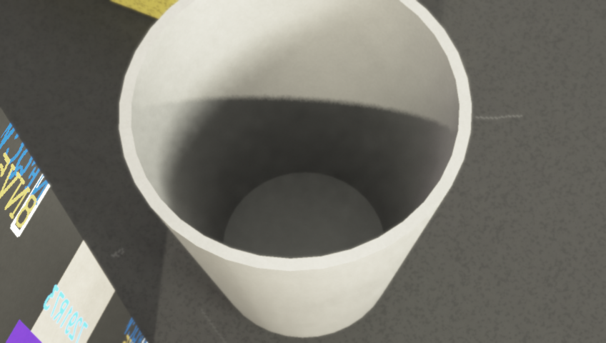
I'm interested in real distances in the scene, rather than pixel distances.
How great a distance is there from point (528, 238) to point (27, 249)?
18.9cm

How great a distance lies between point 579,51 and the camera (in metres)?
0.371

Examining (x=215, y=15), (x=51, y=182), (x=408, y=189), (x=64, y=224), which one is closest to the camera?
(x=64, y=224)

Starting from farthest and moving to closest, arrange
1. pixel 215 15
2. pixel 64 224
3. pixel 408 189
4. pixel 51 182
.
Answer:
pixel 51 182 > pixel 408 189 > pixel 215 15 > pixel 64 224

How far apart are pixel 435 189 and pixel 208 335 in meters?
0.123

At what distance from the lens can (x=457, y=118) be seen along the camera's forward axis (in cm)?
24.6

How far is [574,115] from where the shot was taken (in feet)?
1.179

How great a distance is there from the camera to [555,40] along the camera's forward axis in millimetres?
373

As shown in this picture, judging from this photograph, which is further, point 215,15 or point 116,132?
point 116,132

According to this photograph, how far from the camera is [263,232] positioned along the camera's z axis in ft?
1.112

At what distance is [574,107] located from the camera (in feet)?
1.184

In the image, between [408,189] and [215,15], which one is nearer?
[215,15]

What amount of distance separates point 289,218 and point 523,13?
122 millimetres

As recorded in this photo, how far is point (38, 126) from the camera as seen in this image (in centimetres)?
36.3

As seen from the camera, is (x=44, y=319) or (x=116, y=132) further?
(x=116, y=132)

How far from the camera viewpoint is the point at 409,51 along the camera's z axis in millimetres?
269

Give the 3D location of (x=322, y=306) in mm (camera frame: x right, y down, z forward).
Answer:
(5, 38, 276)

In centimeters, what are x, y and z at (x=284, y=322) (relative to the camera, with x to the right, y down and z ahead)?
(-0.6, 4.6, 30.1)

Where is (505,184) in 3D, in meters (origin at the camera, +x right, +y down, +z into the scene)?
(0.071, 0.005, 0.349)

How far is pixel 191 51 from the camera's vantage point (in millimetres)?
272

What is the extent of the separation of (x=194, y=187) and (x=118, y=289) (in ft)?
0.185

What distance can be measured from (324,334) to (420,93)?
0.310 ft

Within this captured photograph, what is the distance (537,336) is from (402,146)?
8.2cm
